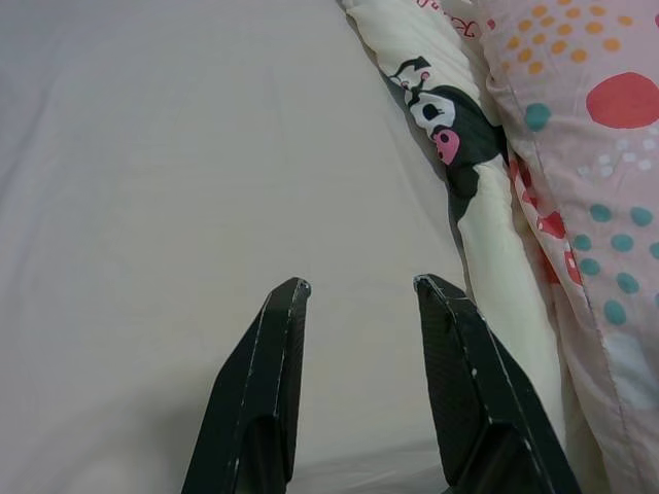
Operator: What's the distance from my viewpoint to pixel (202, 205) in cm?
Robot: 42.4 centimetres
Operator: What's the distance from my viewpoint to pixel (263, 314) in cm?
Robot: 9.0 centimetres
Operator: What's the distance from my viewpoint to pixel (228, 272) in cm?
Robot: 38.1 centimetres
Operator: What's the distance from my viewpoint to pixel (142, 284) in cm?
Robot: 36.7 centimetres
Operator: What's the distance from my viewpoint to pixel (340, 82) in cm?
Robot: 55.2 centimetres
